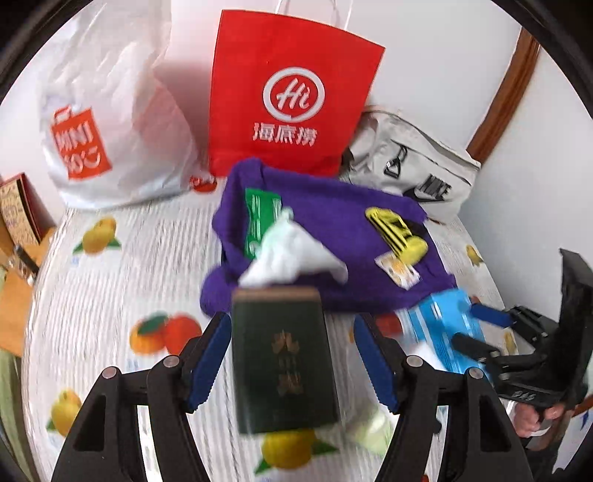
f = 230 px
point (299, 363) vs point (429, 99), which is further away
Point (429, 99).
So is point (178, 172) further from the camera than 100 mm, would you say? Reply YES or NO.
YES.
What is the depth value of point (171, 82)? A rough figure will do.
265 mm.
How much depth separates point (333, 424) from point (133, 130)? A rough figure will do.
30 mm.
